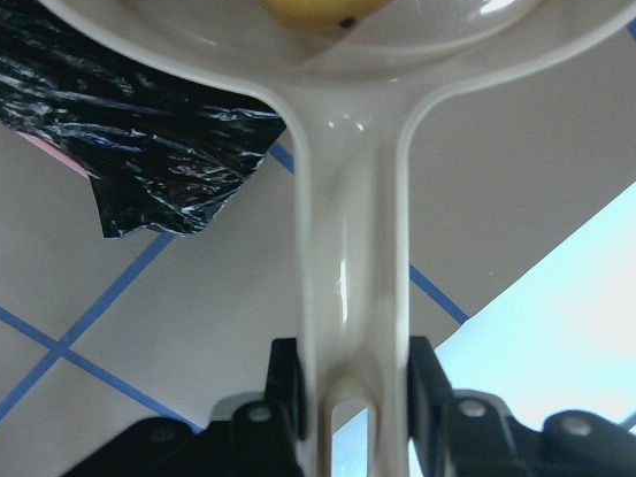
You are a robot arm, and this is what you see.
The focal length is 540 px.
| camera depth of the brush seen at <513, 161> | Not in frame. |
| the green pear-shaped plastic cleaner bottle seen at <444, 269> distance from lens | No green pear-shaped plastic cleaner bottle in this image. |
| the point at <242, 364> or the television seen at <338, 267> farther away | Not in this picture. |
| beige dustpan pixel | <352, 241> |
